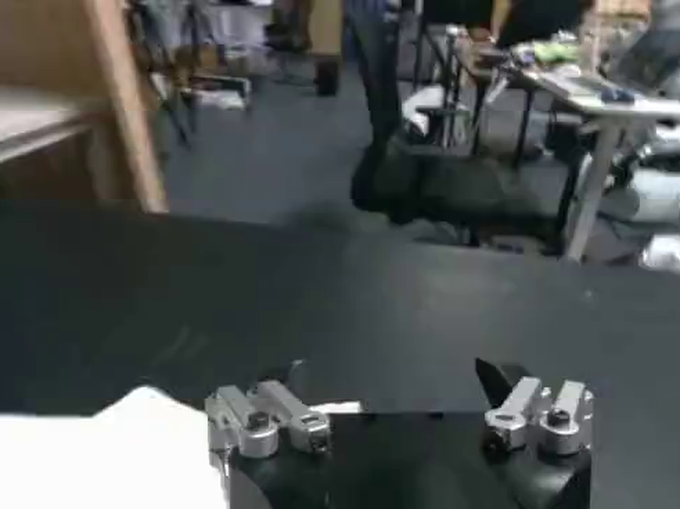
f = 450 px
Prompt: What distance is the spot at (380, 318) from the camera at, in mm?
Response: 398 mm.

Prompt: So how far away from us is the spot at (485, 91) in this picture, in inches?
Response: 79.6 in.

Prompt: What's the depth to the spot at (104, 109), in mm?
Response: 1147 mm.

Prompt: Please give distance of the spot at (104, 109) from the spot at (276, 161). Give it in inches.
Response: 82.7 in.

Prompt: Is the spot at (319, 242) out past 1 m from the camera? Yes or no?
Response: No.

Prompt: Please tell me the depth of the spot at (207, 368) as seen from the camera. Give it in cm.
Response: 34.7 cm.

